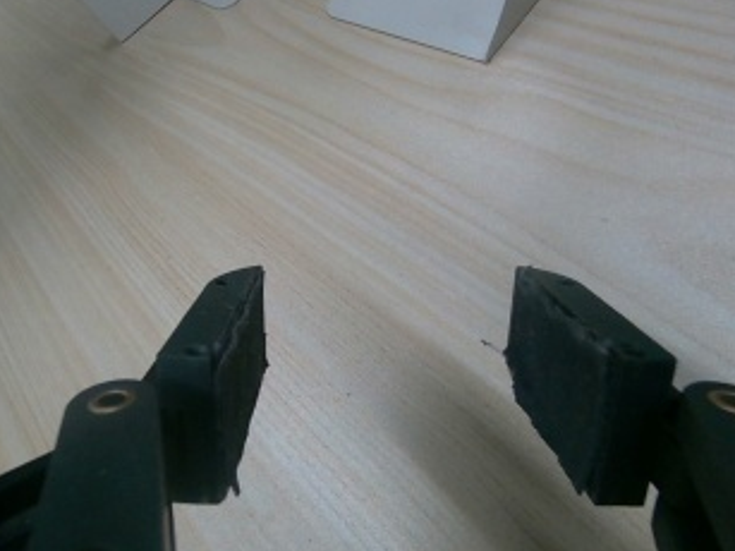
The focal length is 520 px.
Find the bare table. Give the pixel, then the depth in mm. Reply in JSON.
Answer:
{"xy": [434, 137], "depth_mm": 170}

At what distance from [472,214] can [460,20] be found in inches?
3.15

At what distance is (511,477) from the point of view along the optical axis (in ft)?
0.401

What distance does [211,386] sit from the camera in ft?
0.223

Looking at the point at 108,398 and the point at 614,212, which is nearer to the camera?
the point at 108,398

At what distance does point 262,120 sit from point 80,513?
0.176 m

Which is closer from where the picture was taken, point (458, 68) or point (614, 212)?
point (614, 212)

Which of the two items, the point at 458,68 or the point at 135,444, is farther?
the point at 458,68

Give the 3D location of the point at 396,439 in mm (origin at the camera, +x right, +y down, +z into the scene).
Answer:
(7, 42, 134)

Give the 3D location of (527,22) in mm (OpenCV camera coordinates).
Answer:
(54, -85, 176)

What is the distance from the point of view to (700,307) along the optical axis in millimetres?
123

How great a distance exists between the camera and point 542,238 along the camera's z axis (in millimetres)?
143

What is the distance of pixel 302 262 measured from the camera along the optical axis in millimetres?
168

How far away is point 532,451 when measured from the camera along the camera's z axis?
123mm

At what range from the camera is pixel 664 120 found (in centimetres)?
14.5

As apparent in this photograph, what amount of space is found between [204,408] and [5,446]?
16.0 centimetres

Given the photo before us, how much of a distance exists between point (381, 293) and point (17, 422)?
0.142 m

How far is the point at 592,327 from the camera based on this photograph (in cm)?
7.5
